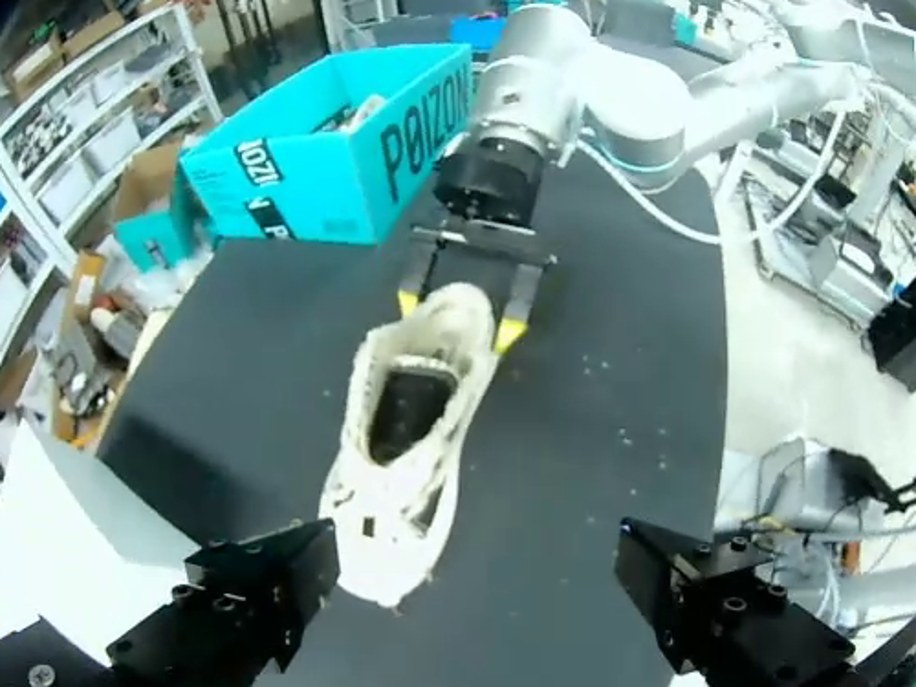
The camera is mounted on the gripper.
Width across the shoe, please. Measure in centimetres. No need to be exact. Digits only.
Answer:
8
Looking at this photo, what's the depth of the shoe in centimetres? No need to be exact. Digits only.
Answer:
26
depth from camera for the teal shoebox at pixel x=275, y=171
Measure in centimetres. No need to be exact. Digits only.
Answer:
34
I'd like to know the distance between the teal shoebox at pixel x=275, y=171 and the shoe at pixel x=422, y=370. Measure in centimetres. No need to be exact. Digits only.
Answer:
30
